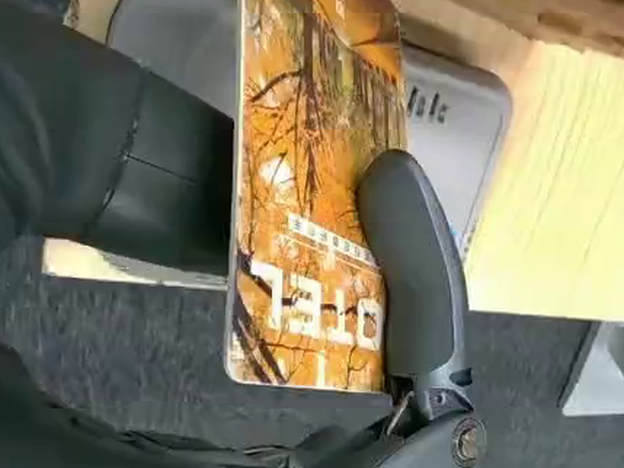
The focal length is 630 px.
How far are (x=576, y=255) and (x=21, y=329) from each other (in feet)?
2.95

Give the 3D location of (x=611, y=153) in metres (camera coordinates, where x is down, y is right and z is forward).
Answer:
(-0.037, 0.134, 0.266)

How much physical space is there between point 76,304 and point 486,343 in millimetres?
785

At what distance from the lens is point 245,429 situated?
1.21 metres

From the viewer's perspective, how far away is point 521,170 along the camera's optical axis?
10.06 inches

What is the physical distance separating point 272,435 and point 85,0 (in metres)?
1.14

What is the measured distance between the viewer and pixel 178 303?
105.8 centimetres

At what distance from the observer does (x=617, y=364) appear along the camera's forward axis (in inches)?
51.43

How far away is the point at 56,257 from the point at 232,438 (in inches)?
41.71

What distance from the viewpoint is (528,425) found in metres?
1.45

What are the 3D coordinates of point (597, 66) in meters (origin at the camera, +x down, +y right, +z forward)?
(-0.070, 0.117, 0.247)

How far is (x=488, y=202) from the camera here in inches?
10.09

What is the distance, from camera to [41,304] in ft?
3.23

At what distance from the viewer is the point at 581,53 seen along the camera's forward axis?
0.797ft

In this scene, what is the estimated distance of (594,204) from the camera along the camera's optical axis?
0.897 ft

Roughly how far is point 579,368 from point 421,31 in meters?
1.35

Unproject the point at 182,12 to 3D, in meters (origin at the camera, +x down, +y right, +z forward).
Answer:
(-0.059, -0.033, 0.180)

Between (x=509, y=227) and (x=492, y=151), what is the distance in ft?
0.20
